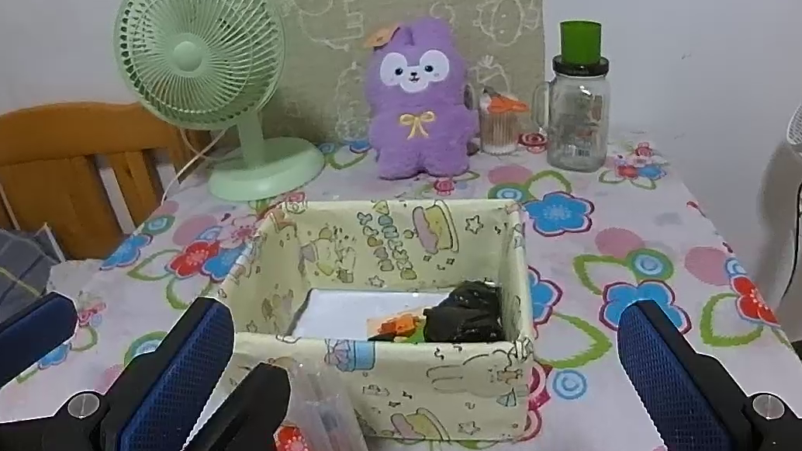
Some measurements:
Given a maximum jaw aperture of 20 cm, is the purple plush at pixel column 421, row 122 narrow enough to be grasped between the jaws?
yes

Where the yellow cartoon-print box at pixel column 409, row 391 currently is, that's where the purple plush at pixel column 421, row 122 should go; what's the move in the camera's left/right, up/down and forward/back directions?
0.5 cm to the left / 18.3 cm down / 34.6 cm back

